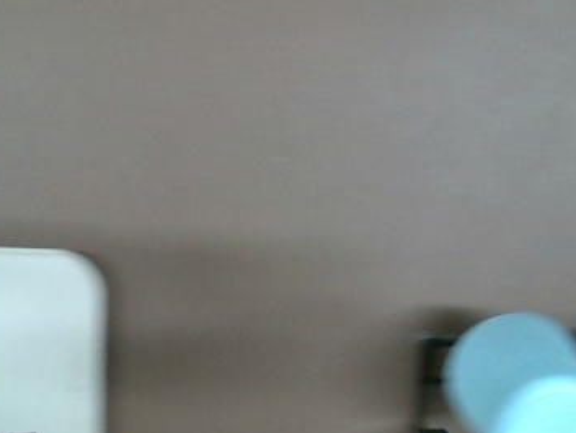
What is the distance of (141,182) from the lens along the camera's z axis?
44.9cm

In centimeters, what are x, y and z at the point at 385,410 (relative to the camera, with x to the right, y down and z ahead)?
(6.9, 13.8, 45.5)

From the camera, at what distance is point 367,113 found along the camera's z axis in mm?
440

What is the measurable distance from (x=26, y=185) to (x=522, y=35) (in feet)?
1.196

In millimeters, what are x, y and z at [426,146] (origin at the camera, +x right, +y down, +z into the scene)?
(96, -49, 440)

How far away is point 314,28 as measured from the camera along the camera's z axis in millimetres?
437

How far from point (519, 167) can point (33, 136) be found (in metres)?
0.344

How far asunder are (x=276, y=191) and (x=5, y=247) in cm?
20.2

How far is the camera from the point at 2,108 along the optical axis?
44.8cm

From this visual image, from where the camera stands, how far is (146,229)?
45.1cm

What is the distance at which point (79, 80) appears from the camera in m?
0.445

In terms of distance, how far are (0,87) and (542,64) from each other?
0.382 meters

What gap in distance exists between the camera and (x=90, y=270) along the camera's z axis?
0.452 m

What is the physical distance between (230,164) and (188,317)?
114 mm

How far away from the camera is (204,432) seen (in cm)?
46.0

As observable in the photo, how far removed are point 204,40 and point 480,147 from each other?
0.206 m

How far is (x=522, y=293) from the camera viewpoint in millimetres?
446

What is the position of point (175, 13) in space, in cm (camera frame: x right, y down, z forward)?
(-7.9, -14.2, 43.9)
